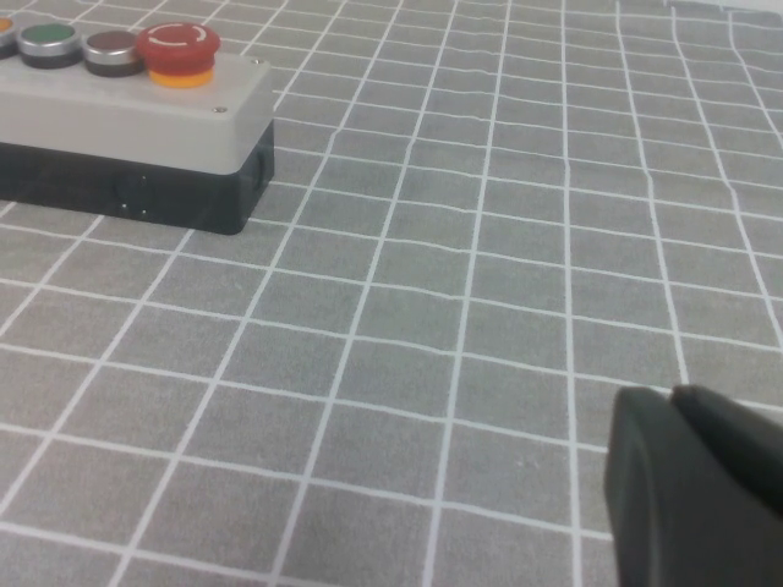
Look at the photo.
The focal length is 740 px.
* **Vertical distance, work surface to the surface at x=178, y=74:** 7.5 centimetres
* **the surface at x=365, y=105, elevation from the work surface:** 0.0 centimetres
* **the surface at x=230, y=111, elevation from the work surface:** 6.6 centimetres
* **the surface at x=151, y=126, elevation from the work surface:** 5.6 centimetres
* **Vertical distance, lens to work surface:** 22.2 centimetres
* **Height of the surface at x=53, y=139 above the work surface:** 4.1 centimetres
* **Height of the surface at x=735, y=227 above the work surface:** 0.0 centimetres
